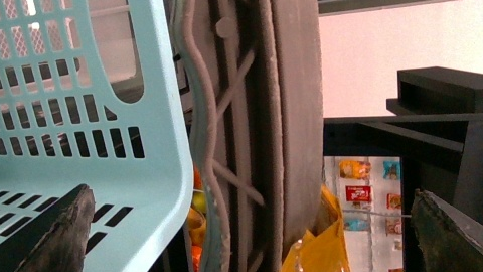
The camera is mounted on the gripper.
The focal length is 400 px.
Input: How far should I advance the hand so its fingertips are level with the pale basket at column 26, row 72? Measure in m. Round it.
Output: around 0.20 m
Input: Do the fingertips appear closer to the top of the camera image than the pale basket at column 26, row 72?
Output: no
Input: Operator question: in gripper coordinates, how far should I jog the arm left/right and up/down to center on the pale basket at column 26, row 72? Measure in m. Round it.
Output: left 0.15 m; down 0.05 m
